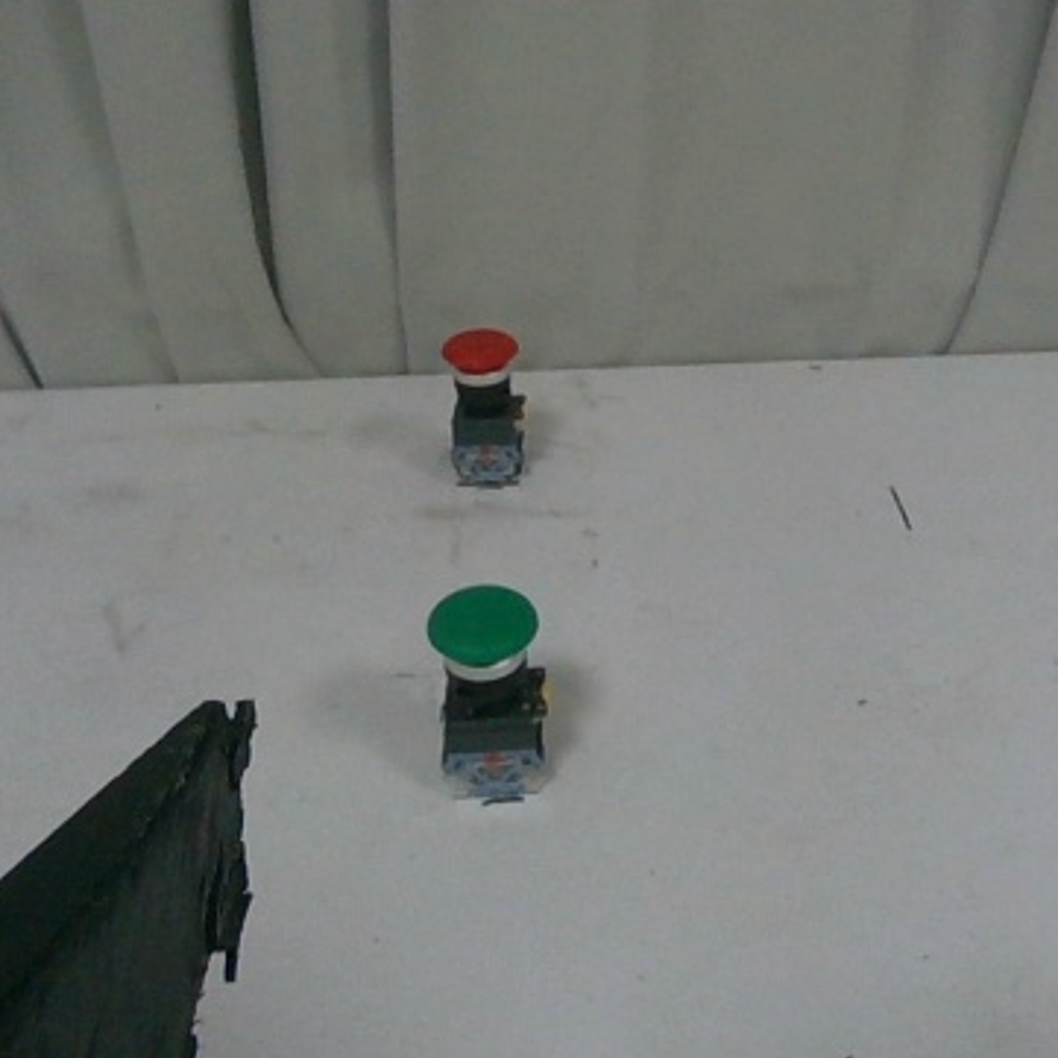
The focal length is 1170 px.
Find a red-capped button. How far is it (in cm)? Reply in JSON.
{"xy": [476, 350], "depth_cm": 58.4}
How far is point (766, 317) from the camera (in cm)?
70.1
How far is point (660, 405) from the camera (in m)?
0.683
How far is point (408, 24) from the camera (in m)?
0.577
